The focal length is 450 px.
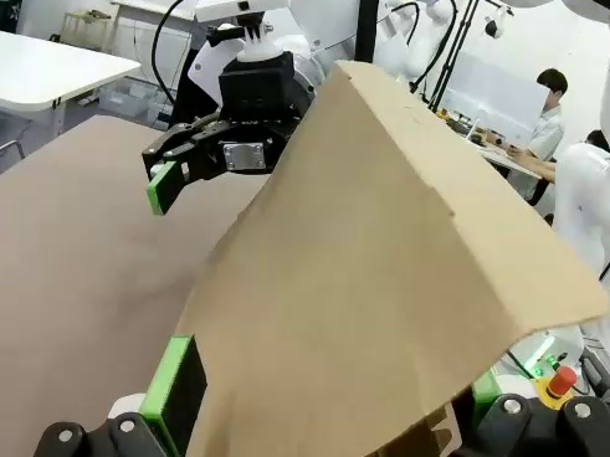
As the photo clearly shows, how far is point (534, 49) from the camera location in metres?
2.914

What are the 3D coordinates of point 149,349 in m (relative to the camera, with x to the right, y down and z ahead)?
(-0.129, 0.101, 0.351)

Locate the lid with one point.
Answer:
[379,280]

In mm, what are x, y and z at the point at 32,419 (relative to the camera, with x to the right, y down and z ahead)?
(-186, 132, 250)

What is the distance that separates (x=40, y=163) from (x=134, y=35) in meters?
3.075

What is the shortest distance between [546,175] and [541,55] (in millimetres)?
1386

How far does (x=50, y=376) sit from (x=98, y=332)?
6.4 centimetres

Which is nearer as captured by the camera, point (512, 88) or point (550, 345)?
point (550, 345)

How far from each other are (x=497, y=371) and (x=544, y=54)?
3.134 meters

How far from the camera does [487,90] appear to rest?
7.277ft

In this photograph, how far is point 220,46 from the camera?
0.375m

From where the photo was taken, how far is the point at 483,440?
8.5 centimetres

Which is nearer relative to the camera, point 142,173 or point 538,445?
point 538,445

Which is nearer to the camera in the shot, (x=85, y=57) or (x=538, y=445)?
(x=538, y=445)

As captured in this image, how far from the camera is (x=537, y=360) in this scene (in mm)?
680

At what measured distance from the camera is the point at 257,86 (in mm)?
337

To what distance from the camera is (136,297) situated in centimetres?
39.8

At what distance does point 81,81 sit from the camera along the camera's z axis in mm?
875
